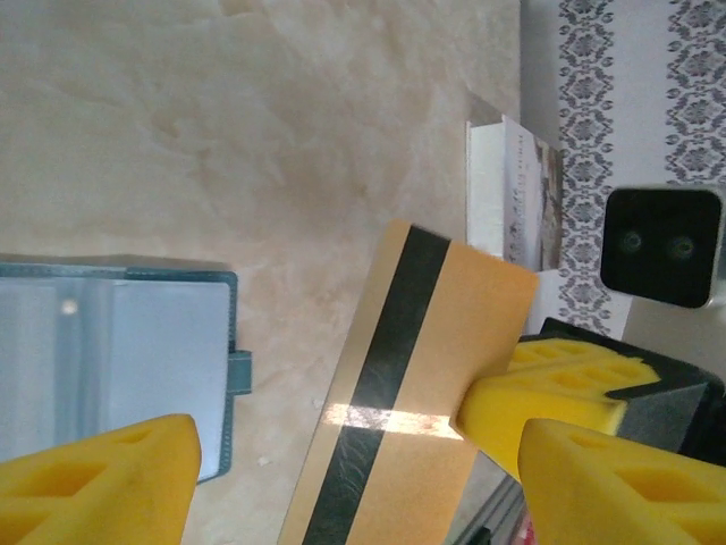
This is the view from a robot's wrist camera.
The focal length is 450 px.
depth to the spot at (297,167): 27 cm
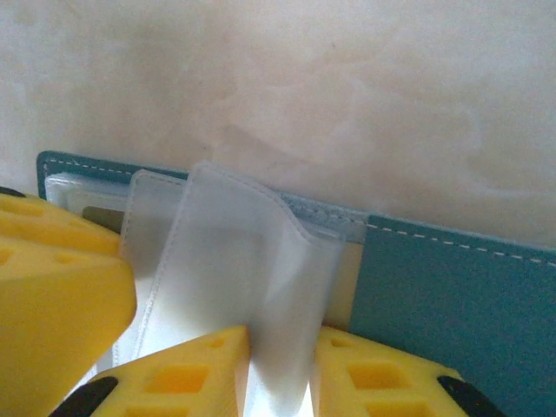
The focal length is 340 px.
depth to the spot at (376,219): 8 cm
